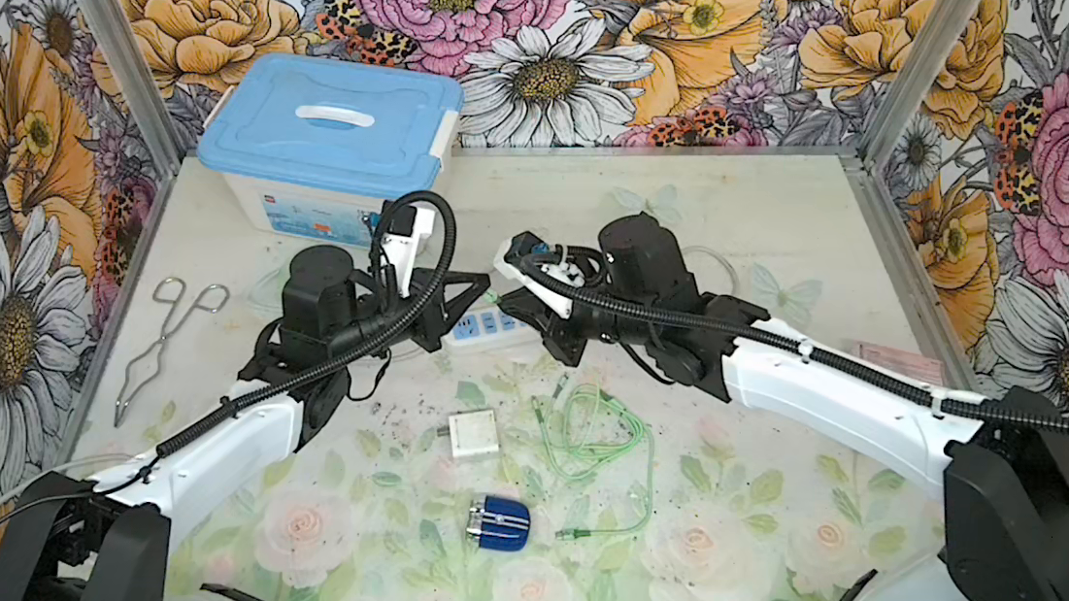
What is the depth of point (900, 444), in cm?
48.8
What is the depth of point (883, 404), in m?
0.507
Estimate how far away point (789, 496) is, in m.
0.877
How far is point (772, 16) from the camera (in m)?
1.083
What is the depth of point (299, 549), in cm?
84.2
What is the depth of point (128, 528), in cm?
43.5
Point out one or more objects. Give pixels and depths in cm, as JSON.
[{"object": "green charging cable", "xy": [584, 430], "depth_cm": 92.8}, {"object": "white charger adapter", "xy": [473, 433], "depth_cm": 89.1}, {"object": "metal scissor tongs", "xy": [171, 289], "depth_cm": 106.6}, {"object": "blue electric shaver", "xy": [495, 522], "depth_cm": 82.3}]
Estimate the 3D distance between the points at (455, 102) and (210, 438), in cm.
63.8
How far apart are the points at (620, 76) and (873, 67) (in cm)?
39.3
